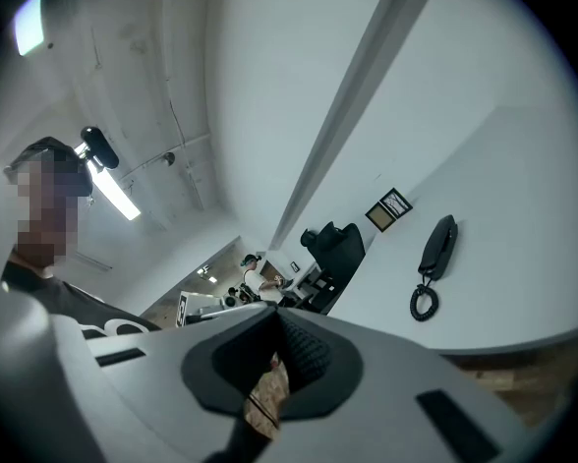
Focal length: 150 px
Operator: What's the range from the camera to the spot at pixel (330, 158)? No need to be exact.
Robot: approximately 1.1 m
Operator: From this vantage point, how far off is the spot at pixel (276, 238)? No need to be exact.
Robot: approximately 2.3 m
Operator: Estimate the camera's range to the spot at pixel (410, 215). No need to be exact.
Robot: approximately 0.6 m
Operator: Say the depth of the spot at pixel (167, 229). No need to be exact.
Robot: approximately 2.4 m
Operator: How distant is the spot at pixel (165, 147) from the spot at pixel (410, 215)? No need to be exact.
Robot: approximately 2.4 m
